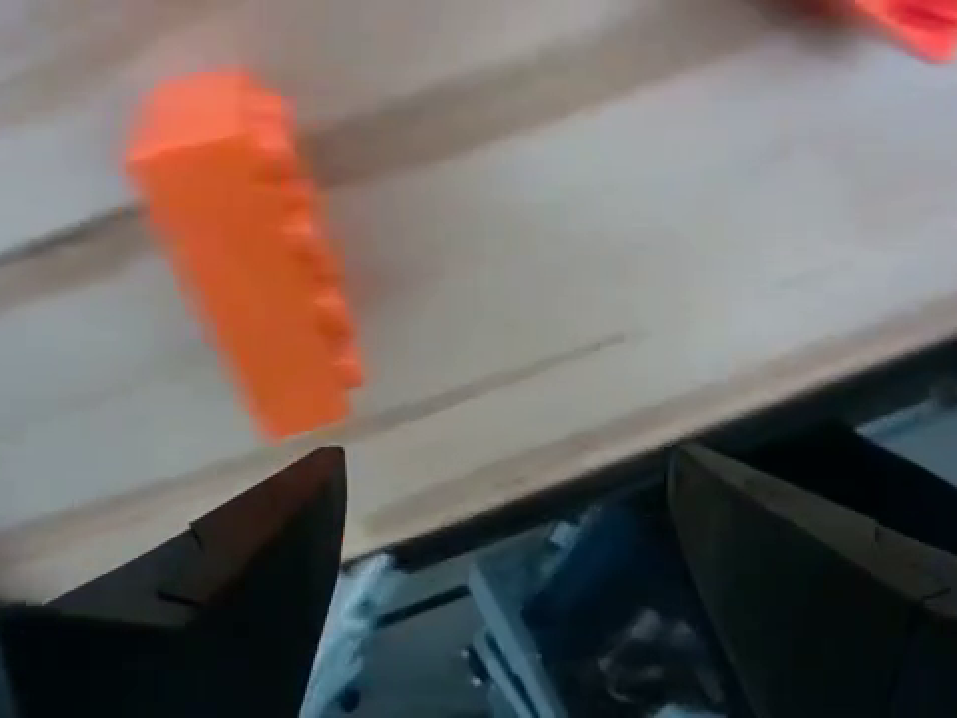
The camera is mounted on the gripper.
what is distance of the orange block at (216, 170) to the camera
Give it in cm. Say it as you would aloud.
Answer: nine centimetres
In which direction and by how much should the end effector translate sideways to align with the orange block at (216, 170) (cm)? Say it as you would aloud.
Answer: left by four centimetres
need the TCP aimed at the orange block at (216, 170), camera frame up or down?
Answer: up
